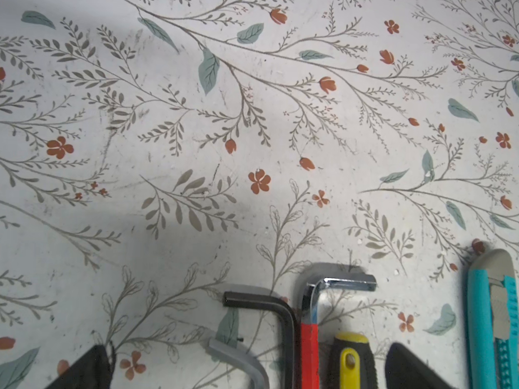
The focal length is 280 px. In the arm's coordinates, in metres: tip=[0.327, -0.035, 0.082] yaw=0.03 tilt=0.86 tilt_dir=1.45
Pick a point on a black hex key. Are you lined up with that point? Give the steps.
Black hex key: pixel (279, 309)
Where the gripper would land if it went straight down: (223, 346)
Offset right in the image ≈ 0.032 m
Offset up in the image ≈ 0.019 m
Image right, in the arm's axes = (cos(yaw), sin(yaw)) = (cos(0.03), sin(0.03)) = (1.000, 0.030)
Image up, in the arm's axes = (-sin(yaw), cos(yaw)) = (-0.030, 1.000)
Move = offset right × image right + offset up × image up = 0.032 × (1.000, 0.030) + 0.019 × (-0.030, 1.000) = (0.031, 0.020) m
Target = tip + move = (0.327, -0.035) + (0.031, 0.020) = (0.358, -0.015) m
Length of the move = √(0.031² + 0.020²) = 0.037 m
Lined up (within 0.02 m)? 0.037 ≥ 0.02, so no
